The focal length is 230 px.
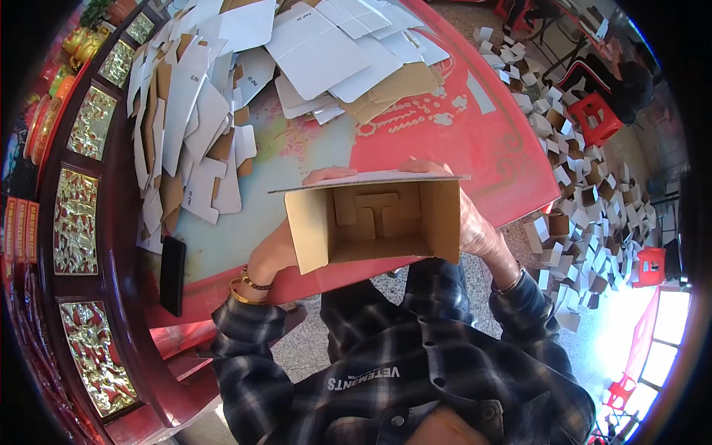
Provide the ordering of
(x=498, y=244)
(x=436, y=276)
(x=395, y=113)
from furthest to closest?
(x=436, y=276) → (x=395, y=113) → (x=498, y=244)

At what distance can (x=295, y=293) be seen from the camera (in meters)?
0.32

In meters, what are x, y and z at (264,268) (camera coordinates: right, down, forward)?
(-0.108, 0.053, 0.276)

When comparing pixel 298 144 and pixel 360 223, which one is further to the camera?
pixel 298 144

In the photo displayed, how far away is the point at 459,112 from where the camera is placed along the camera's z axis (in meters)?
0.31

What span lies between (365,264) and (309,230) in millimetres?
119

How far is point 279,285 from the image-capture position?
1.018ft

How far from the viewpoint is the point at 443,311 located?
48.0 centimetres

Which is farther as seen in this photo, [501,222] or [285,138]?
[285,138]

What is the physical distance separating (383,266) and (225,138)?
0.32 m

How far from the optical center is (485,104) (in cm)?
30.0

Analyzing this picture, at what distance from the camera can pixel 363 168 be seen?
325mm

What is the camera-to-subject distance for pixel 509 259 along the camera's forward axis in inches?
9.97

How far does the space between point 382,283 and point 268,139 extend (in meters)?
0.93

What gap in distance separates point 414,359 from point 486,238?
0.22 meters

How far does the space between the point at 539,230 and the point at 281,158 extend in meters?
1.26

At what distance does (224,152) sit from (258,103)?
0.437 feet

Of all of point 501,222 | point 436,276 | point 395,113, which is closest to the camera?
point 501,222

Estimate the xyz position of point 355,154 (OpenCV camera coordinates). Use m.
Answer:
(0.012, -0.111, 0.332)

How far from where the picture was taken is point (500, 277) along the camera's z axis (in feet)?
0.86

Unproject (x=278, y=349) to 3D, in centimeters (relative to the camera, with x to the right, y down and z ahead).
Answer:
(-40.9, 71.5, 114.8)

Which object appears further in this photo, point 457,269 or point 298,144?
point 457,269

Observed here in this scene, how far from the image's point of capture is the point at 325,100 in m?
0.32
